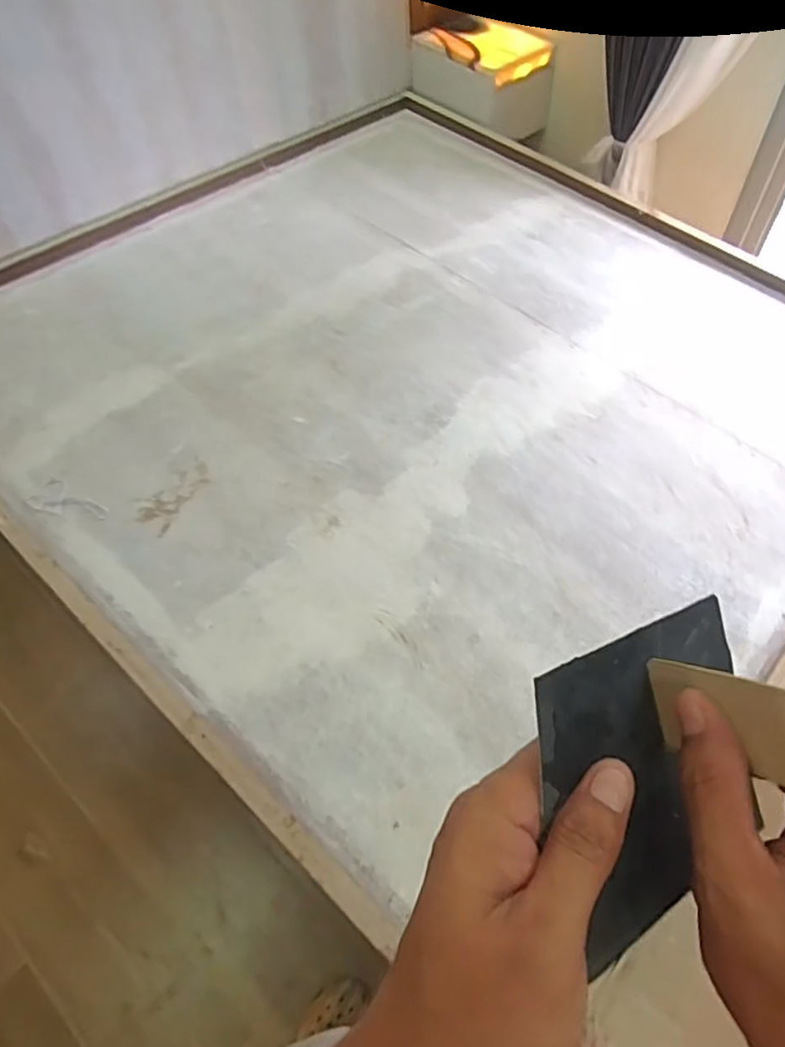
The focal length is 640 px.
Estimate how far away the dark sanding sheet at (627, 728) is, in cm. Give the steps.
Endpoints: (715, 597), (588, 980)
True span: about 16.5 cm
Span in the image = sqrt((715 - 588)^2 + (980 - 597)^2) = 404 px
Distance = focal length * true span / span in the image = 640 * 16.5 / 404 = 26.1 cm
